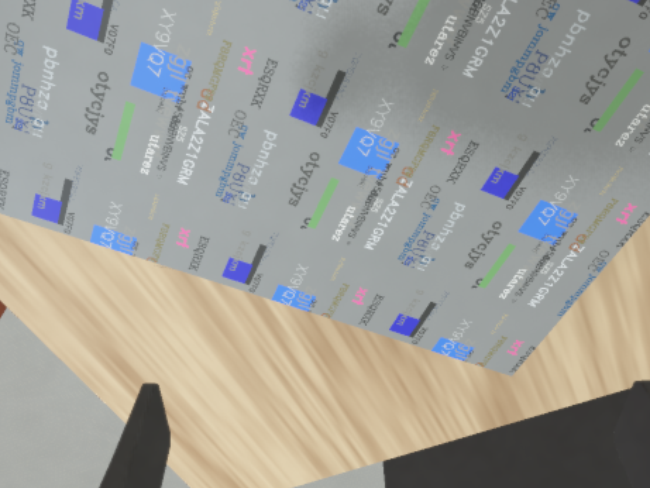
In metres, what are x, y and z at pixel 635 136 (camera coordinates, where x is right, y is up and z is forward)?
(0.093, 0.032, 0.192)

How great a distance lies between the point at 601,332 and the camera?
0.893 feet

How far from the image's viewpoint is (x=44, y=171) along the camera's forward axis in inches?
7.75

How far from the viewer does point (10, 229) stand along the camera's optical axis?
239 mm

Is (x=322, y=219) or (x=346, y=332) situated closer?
(x=322, y=219)

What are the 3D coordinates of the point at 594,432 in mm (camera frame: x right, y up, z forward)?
(267, -187, 630)

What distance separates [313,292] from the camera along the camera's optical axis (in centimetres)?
22.6

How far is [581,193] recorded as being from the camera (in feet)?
0.667

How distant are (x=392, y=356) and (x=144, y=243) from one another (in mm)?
123

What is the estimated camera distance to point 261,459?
32.1 cm

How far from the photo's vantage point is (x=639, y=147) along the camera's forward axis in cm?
19.4

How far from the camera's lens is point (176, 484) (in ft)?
5.169

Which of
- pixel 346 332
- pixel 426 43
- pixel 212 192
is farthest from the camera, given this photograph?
pixel 346 332

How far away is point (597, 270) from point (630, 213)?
2.4 centimetres

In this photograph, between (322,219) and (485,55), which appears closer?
(485,55)

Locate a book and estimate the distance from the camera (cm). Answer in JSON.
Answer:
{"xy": [333, 136], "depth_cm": 19.1}

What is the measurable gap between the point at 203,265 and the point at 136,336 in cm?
7.4

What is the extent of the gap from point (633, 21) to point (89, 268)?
206 millimetres
